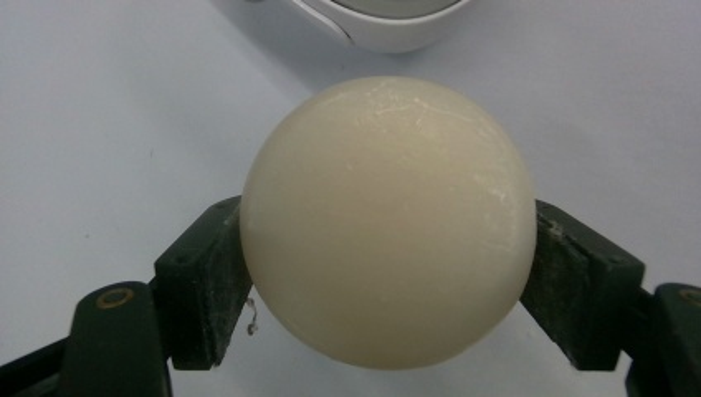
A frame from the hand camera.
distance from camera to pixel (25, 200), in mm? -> 184 mm.
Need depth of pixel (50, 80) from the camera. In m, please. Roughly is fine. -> 0.19 m.
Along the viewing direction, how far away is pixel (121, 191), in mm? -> 176 mm.
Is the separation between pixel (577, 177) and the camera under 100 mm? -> No.
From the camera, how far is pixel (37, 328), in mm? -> 179 mm.
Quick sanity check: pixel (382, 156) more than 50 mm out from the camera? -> Yes.
